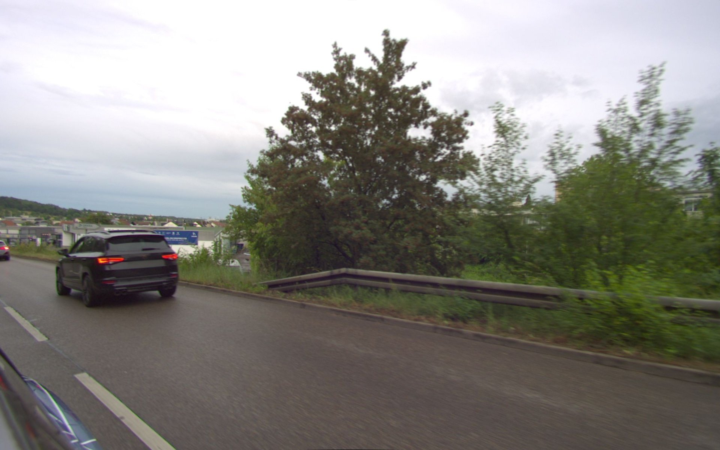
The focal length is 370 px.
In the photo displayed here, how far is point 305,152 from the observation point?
1012 centimetres

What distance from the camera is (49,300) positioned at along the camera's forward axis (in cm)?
887

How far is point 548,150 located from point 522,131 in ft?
1.80

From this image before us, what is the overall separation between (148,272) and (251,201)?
1135 cm

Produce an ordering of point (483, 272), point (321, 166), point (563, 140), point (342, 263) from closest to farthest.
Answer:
point (563, 140), point (483, 272), point (321, 166), point (342, 263)

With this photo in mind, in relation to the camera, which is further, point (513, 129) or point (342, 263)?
point (342, 263)

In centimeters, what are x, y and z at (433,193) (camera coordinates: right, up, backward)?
(177, 67, -842)

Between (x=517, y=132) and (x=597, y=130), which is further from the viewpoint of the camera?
(x=597, y=130)

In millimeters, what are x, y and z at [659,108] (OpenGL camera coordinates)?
(4679, 1713, -5744)

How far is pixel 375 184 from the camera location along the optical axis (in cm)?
1161

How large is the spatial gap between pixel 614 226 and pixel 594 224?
4.88ft

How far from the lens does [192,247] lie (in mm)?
7517

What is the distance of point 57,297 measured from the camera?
9.39 m

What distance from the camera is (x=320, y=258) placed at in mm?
13523

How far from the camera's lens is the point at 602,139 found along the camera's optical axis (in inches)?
267

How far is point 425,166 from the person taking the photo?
354 inches

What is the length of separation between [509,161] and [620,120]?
1.93m

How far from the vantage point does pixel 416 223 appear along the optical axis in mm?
11103

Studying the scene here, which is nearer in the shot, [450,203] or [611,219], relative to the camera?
[611,219]

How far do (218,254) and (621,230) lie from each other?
11.2 metres

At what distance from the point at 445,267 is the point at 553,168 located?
4.77 metres

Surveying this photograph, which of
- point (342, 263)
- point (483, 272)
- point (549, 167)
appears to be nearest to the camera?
point (549, 167)

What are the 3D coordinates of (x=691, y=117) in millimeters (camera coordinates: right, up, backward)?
(4992, 1525, -5540)
